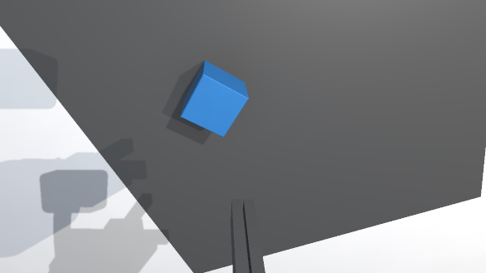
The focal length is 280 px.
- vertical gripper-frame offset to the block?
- I'd say 0.004 metres up.
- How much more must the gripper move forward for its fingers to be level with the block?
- 0.114 metres or so.
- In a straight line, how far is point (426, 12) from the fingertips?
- 0.220 metres.
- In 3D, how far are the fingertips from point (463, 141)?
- 0.284 metres from the fingertips.
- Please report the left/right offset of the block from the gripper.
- 0.012 metres to the left, roughly.
